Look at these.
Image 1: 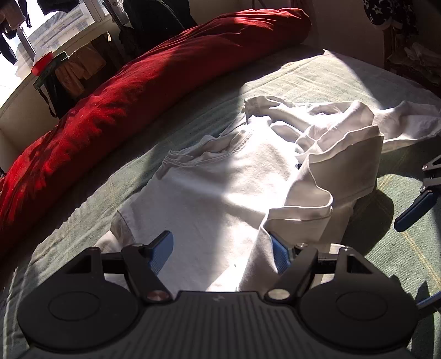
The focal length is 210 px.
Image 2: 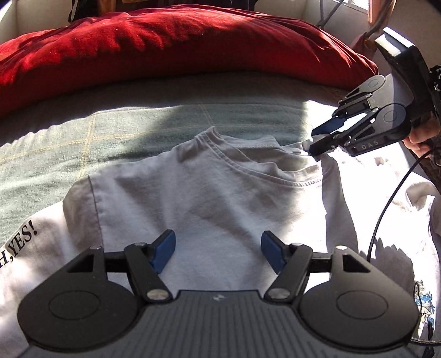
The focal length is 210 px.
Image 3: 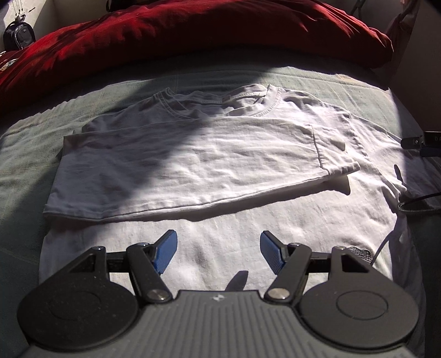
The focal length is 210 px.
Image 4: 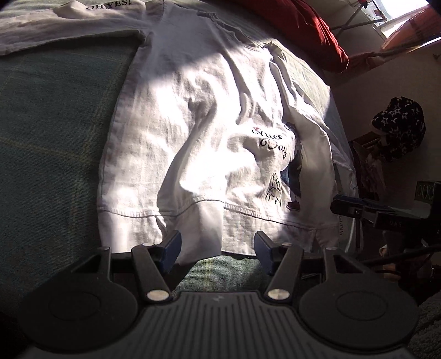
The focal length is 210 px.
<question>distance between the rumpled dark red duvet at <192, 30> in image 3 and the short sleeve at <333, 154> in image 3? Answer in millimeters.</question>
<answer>Around 389mm, point to point.</answer>
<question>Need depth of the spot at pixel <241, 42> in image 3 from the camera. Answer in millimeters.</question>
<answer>Approximately 397mm.</answer>
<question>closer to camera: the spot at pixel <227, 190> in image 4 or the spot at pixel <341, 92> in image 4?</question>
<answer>That would be the spot at pixel <227, 190> in image 4.</answer>
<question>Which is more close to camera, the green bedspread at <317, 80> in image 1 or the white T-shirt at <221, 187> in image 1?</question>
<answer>Closer: the white T-shirt</answer>
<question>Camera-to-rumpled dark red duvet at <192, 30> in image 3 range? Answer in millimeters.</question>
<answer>359mm or so.</answer>
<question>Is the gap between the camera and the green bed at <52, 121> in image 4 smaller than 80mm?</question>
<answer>no</answer>
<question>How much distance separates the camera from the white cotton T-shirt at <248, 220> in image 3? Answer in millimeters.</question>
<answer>190mm, roughly.</answer>
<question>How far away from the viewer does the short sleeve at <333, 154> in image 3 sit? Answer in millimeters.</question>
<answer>232mm or so.</answer>
